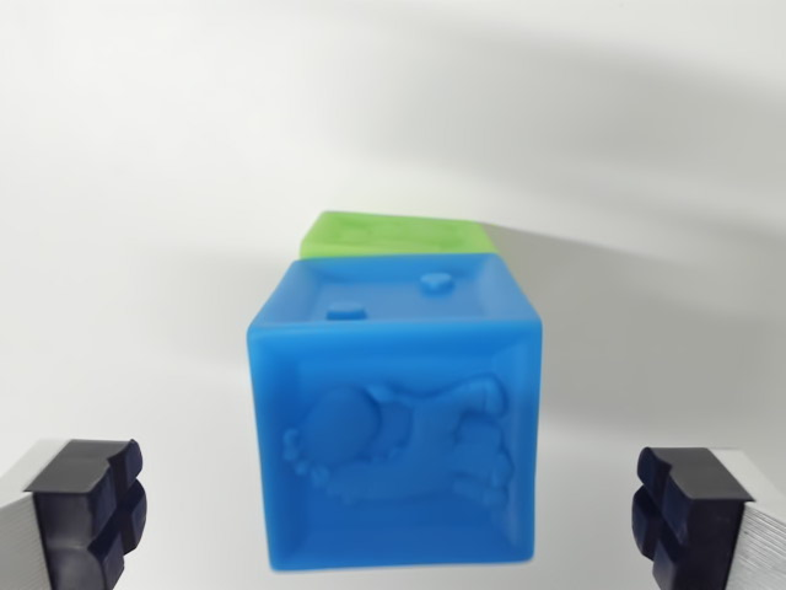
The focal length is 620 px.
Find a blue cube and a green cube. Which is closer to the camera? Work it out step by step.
Blue cube: at (397, 363), depth ≈ 11.6 cm
Green cube: at (339, 234), depth ≈ 18.3 cm
Depths: 11.6 < 18.3
Closer to the camera: blue cube
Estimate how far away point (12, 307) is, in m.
0.215
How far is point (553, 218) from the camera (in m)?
0.204
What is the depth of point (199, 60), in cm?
19.2
